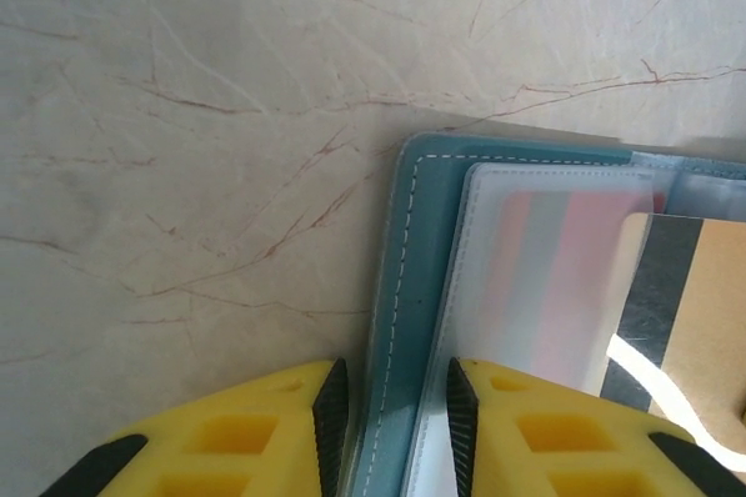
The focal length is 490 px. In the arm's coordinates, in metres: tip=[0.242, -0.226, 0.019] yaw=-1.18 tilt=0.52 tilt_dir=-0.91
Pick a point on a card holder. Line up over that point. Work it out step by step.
Card holder: pixel (394, 310)
Spot straight below the gripper: (396, 384)
Gap right in the picture: about -0.001 m
Gap up in the picture: about 0.017 m
Picture right, in the arm's axes = (cos(yaw), sin(yaw)) = (cos(-1.18), sin(-1.18)) = (0.381, -0.925)
Picture up, in the arm's axes = (-sin(yaw), cos(yaw)) = (0.925, 0.381)
Move = gap right * picture right + gap up * picture up = -0.001 * (0.381, -0.925) + 0.017 * (0.925, 0.381) = (0.015, 0.007) m
New position = tip + move = (0.242, -0.226) + (0.015, 0.007) = (0.257, -0.219) m
Distance to move = sqrt(0.015^2 + 0.007^2) = 0.017 m
Lined up to begin with (within 0.02 m)? 0.017 < 0.02, so yes
